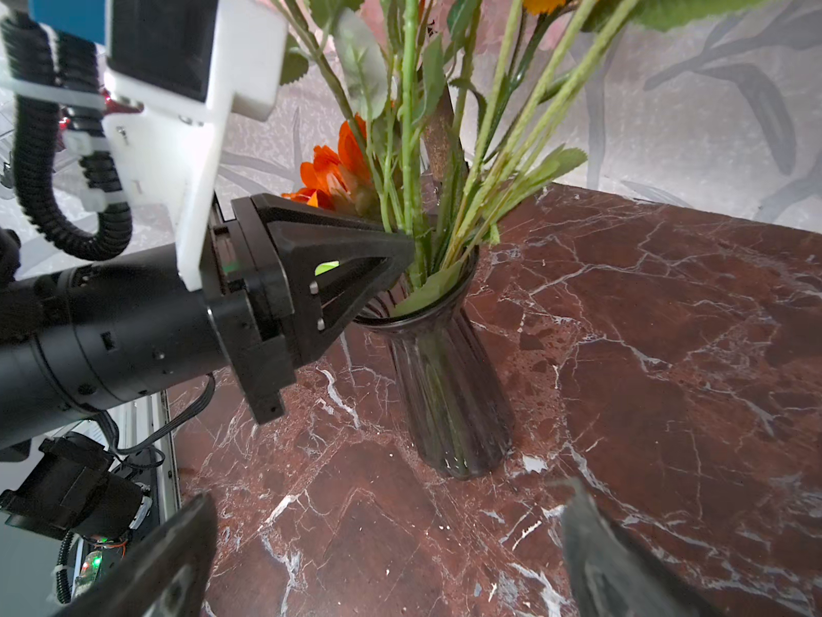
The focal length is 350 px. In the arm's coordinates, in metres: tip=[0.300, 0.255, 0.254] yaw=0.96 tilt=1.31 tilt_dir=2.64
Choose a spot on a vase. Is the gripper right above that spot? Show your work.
Vase: pixel (458, 412)
Going straight down, the gripper lands: below the picture
Error right in the picture ~ 0.000 m
Error up in the picture ~ 0.115 m
Picture right, in the arm's axes = (cos(yaw), sin(yaw)) = (cos(0.96), sin(0.96)) = (0.574, 0.819)
Picture up, in the arm's axes = (-sin(yaw), cos(yaw)) = (-0.819, 0.574)
Move = error right * picture right + error up * picture up = 0.000 * (0.574, 0.819) + 0.115 * (-0.819, 0.574) = (-0.094, 0.066) m
Target = tip + move = (0.300, 0.255) + (-0.094, 0.066) = (0.206, 0.321) m
Distance to move = sqrt((-0.094)**2 + 0.066**2) = 0.115 m
Lined up (within 0.02 m)? 0.115 >= 0.02, so no
